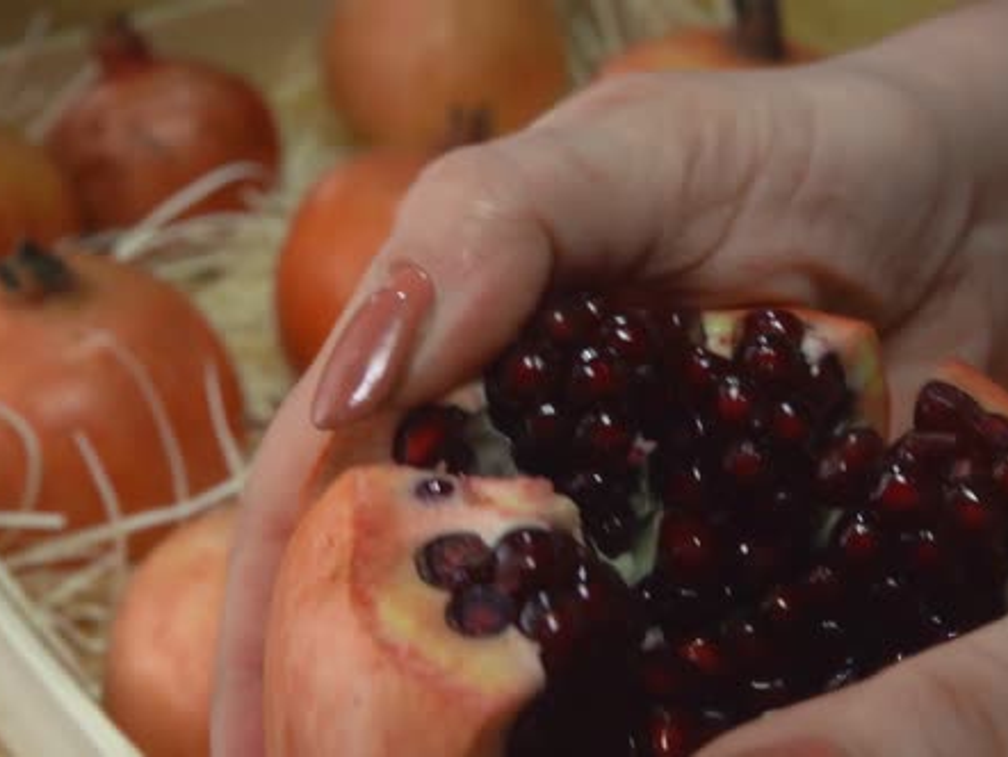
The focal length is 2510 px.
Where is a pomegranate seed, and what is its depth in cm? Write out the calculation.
Position in the image: (534, 562)
Edge pixels: (496, 568), (582, 552)
Apparent span = sqrt((582 - 496)^2 + (568 - 552)^2) = 87 px
Physical span ≈ 1.1 cm
Depth = focal length * physical span / apparent span = 2510 * 1.1 / 87 = 31.7 cm
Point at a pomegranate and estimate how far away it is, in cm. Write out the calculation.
Position in the image: (347, 233)
Edge pixels: (279, 334), (454, 110)
Apparent span = sqrt((454 - 279)^2 + (334 - 110)^2) = 284 px
Physical span ≈ 5.8 cm
Depth = focal length * physical span / apparent span = 2510 * 5.8 / 284 = 51.3 cm
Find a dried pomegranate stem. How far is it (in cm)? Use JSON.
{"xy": [33, 272], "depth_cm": 47.5}
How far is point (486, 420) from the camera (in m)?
0.34
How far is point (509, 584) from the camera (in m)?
0.30
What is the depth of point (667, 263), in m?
0.38
